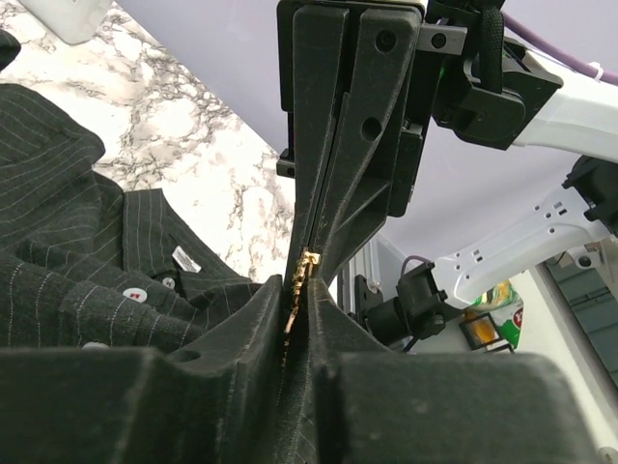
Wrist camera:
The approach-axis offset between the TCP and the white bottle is thirty-six centimetres.
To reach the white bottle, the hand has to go left.
